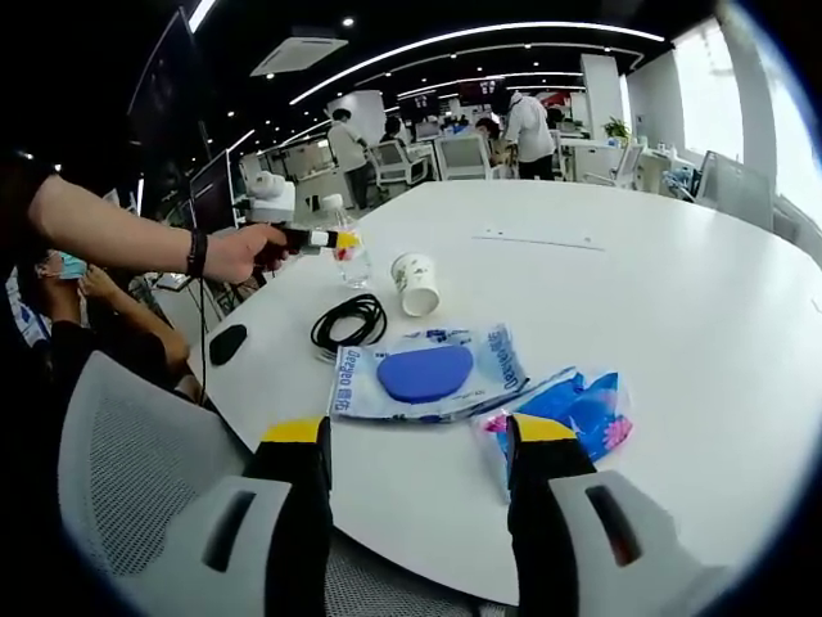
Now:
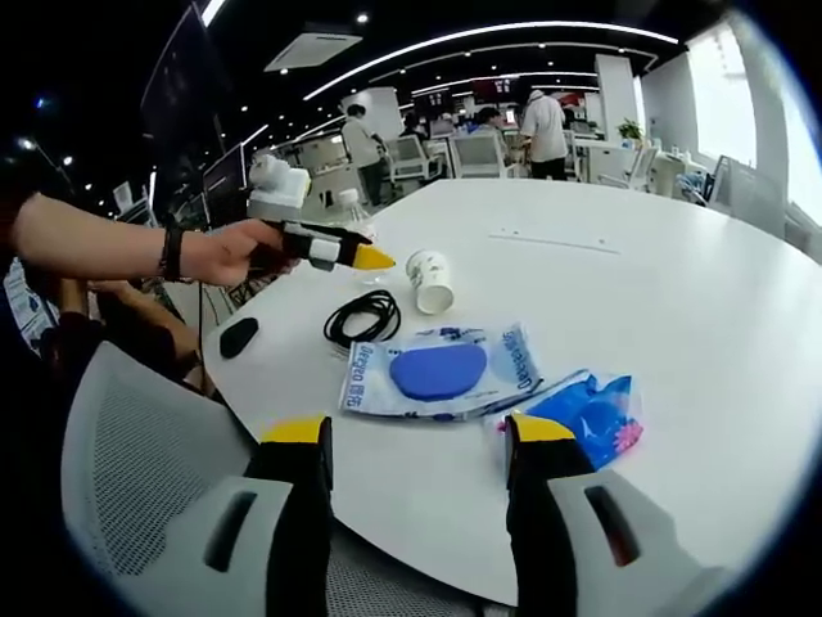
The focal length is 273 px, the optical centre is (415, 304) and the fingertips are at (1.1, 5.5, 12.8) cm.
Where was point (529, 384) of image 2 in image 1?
[516, 383]
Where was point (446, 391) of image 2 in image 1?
[433, 393]
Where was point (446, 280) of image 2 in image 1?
[431, 283]
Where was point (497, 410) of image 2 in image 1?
[484, 411]
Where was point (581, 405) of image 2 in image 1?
[568, 403]
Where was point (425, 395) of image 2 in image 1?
[412, 397]
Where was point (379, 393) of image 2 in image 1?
[367, 397]
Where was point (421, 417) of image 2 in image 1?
[409, 419]
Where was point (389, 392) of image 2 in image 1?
[377, 395]
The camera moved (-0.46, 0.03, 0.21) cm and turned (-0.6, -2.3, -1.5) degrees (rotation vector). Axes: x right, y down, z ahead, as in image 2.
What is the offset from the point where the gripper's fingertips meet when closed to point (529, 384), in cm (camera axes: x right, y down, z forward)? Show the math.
Match in image 1: (516, 383)
Lens distortion: small
Without the rotation = (516, 383) rotated by (0.6, 2.3, 1.5) degrees = (526, 384)
Parallax in x = 526 − 529 = -3 px, too small to triangulate
Depth by eye ≈ 23.9 cm
Right of the camera ≈ 11.1 cm
Down from the camera ≈ 7.8 cm
From the fingertips = (right, down, depth) − fingertips = (11.1, 7.8, 23.9) − (1.1, 5.5, 12.8) = (10.0, 2.3, 11.1) cm
Would closing now pinch that exact spot? no
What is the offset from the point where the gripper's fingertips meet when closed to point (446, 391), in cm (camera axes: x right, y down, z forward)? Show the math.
Match in image 1: (433, 393)
Lens distortion: small
Without the rotation = (433, 393) rotated by (0.6, 2.3, 1.5) degrees = (442, 391)
Parallax in x = 442 − 446 = -4 px, too small to triangulate
Depth by eye ≈ 26.4 cm
Right of the camera ≈ 3.2 cm
Down from the camera ≈ 8.8 cm
From the fingertips = (right, down, depth) − fingertips = (3.2, 8.8, 26.4) − (1.1, 5.5, 12.8) = (2.1, 3.3, 13.6) cm
Would closing now pinch that exact spot? no
